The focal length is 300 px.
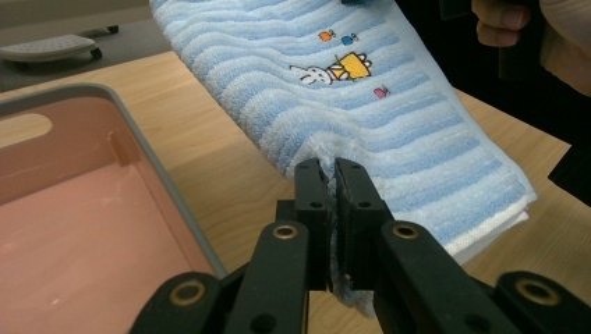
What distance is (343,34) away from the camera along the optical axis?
0.678ft

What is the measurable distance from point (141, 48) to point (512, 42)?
1927 millimetres

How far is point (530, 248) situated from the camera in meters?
0.260

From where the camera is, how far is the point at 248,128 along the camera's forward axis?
0.475 feet

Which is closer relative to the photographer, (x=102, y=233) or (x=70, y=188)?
(x=102, y=233)

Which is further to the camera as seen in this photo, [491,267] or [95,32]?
[95,32]

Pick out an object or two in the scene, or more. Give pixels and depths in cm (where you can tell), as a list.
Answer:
- embroidered motif (335,67): 19.2 cm
- blue-striped towel (389,118)

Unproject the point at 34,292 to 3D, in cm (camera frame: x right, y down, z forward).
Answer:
(-19.0, 9.2, 21.9)

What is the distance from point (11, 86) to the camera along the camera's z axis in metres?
1.406

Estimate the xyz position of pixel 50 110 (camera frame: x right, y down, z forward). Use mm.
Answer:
(-206, -48, 252)

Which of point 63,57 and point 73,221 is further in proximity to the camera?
point 63,57

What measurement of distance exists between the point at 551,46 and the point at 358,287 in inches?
9.49

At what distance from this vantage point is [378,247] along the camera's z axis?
7.4 centimetres

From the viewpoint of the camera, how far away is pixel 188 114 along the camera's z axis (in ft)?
1.234

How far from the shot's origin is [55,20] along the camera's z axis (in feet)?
3.637

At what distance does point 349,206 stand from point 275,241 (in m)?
0.024

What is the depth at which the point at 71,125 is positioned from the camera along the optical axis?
267mm

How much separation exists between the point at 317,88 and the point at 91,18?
4.561 ft
